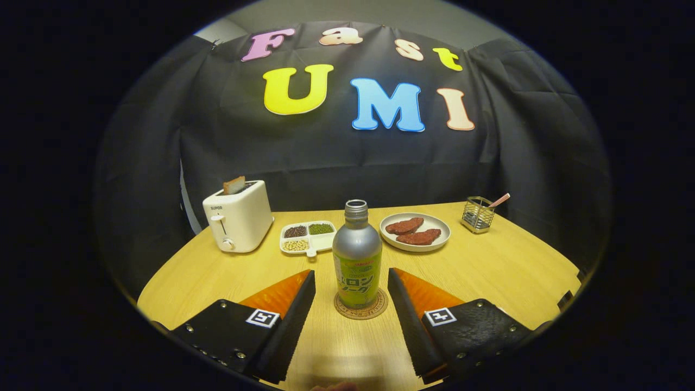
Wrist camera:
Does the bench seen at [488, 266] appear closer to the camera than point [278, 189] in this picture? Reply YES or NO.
YES
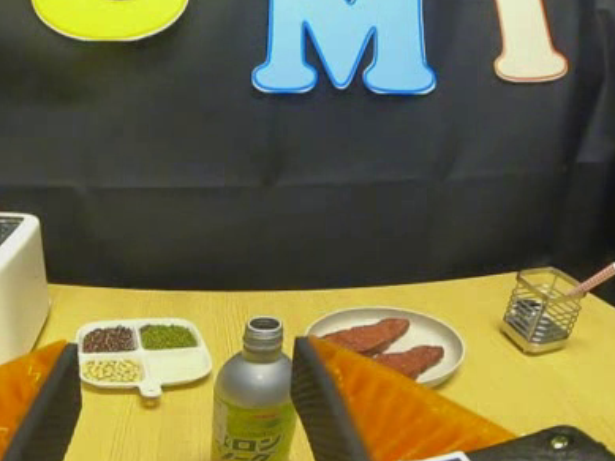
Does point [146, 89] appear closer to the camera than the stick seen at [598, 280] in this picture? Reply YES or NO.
NO
